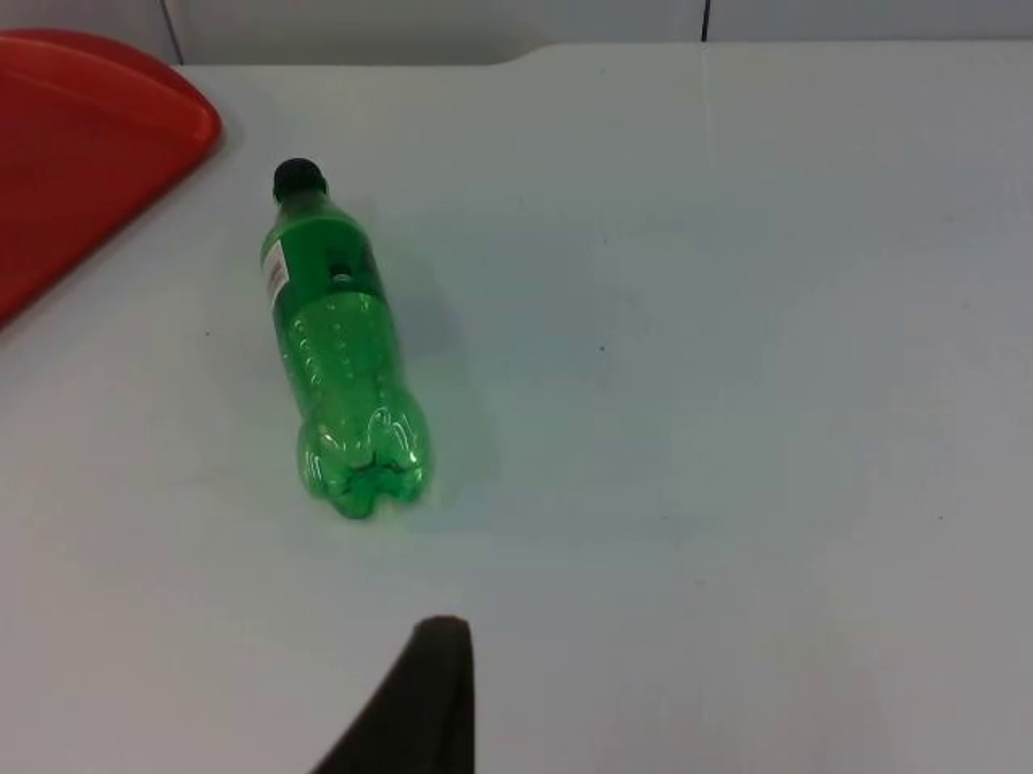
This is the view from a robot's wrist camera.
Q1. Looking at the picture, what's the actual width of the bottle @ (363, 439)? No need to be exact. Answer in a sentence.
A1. The physical width of the bottle @ (363, 439) comes out to 2 inches.

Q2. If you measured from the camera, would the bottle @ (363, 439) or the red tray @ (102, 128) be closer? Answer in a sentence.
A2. Measured from the camera, the closer of the bottle @ (363, 439) and the red tray @ (102, 128) is the bottle.

